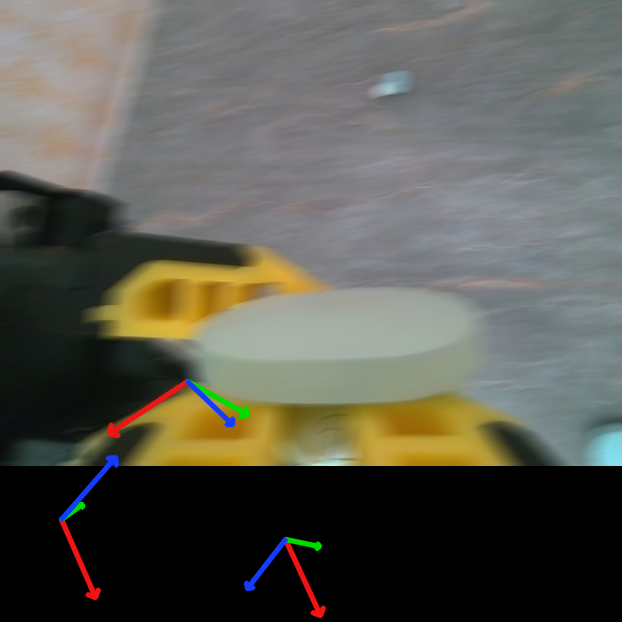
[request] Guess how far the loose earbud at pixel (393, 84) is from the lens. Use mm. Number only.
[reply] 379
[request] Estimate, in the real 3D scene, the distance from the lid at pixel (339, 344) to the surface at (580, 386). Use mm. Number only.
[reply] 323
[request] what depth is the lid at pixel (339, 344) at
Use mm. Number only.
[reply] 70
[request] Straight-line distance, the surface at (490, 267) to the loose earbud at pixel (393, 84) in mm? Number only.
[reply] 192
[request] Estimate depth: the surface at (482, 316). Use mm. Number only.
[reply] 338
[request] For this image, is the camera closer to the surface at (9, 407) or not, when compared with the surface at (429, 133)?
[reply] Yep.
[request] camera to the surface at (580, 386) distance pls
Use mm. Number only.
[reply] 302
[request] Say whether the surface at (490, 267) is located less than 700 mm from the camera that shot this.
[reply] Yep.
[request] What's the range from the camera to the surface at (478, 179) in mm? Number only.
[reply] 348
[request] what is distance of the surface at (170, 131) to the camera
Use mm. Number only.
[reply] 534
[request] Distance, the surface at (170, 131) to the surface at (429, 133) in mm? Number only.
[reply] 344
